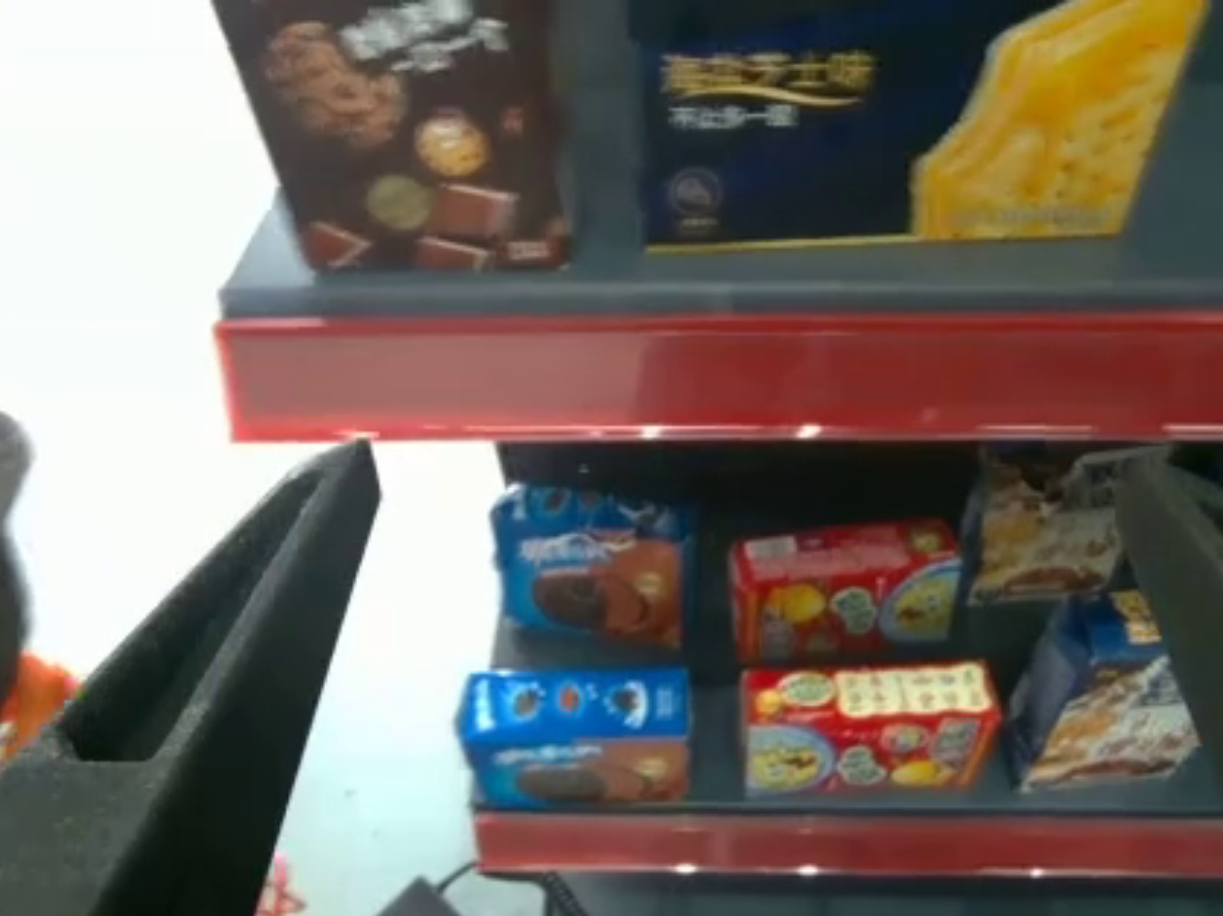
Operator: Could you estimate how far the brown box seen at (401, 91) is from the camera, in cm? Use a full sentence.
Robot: The distance from the camera to the brown box seen at (401, 91) is 24.6 cm.
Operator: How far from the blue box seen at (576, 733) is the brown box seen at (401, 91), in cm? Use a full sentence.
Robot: The Euclidean distance from the brown box seen at (401, 91) to the blue box seen at (576, 733) measures 35.7 cm.
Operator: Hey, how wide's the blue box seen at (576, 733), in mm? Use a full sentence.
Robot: The blue box seen at (576, 733) measures 79 mm across.
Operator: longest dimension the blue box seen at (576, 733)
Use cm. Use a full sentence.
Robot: At full length, the blue box seen at (576, 733) measures close to 12.3 cm.
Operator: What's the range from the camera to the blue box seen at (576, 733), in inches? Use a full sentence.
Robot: Looking through the camera, the blue box seen at (576, 733) is about 20.7 in away.
